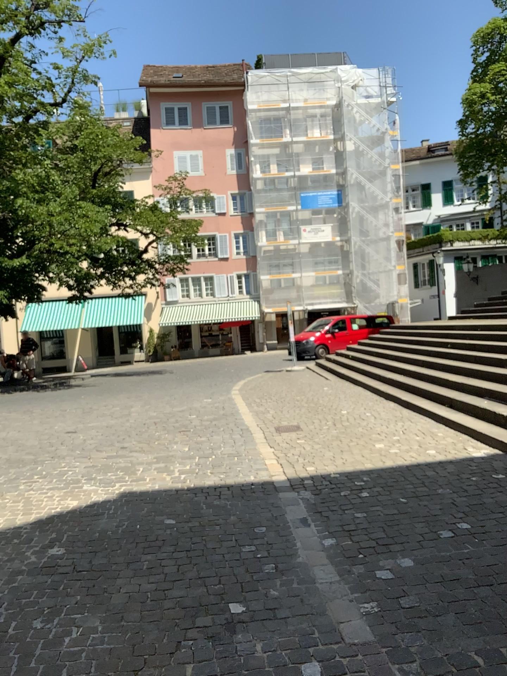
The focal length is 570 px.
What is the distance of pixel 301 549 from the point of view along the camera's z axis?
3637mm

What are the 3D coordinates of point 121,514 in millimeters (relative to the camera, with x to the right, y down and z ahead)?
(-1042, 1401, 4449)

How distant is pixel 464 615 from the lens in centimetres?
271

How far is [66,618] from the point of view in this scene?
2.93 metres

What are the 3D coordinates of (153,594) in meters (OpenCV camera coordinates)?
(-0.56, 1.43, 3.16)

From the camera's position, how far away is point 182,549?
375cm

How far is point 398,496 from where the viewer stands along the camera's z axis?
176 inches

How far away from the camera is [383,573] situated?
10.6 ft

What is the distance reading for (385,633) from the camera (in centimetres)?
262

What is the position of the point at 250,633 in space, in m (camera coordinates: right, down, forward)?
(-0.02, 1.41, 2.70)

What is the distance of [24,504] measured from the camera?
478cm

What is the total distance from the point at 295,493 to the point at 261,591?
167cm

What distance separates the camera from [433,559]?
333cm

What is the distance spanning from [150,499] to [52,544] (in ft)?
3.42
